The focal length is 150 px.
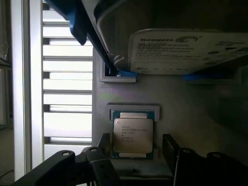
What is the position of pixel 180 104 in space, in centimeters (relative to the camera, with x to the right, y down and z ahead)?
(6.4, 1.1, 17.3)

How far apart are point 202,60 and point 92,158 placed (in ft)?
0.300

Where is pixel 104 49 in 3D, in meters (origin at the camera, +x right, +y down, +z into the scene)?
(-0.011, -0.025, 0.085)

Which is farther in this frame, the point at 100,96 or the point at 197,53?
the point at 100,96

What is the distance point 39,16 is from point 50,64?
0.058 meters

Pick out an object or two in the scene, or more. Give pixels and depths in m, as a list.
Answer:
- cpu (133, 134): 0.162 m
- grey holder (156, 112): 0.163 m

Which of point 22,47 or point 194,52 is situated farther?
point 22,47

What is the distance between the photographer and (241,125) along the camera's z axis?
0.136m

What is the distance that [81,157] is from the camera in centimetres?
10.1

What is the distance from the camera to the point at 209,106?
0.172m

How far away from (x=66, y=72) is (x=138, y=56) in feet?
0.398

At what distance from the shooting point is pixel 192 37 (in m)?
0.057

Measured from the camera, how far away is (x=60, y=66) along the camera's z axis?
18.2 cm

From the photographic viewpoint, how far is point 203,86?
171mm

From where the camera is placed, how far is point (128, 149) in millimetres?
162

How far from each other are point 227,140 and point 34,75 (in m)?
0.240

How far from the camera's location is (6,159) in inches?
41.51

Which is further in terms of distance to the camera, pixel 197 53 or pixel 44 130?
pixel 44 130
